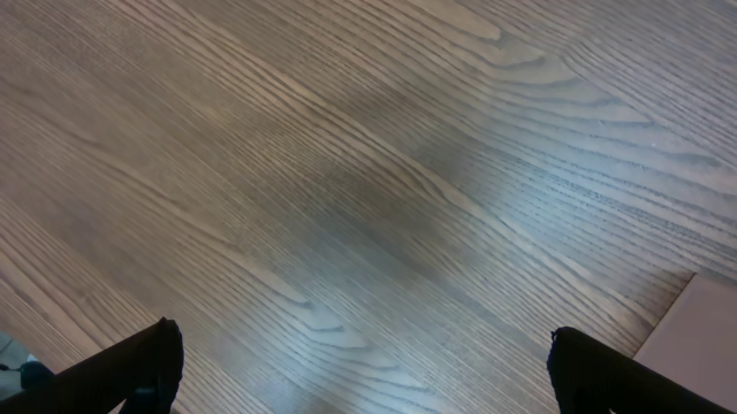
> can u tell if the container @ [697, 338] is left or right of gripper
Right.
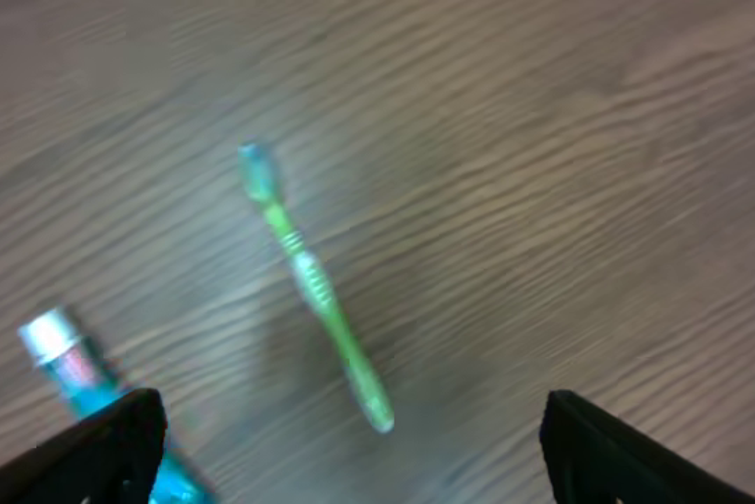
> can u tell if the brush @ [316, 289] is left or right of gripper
Left.
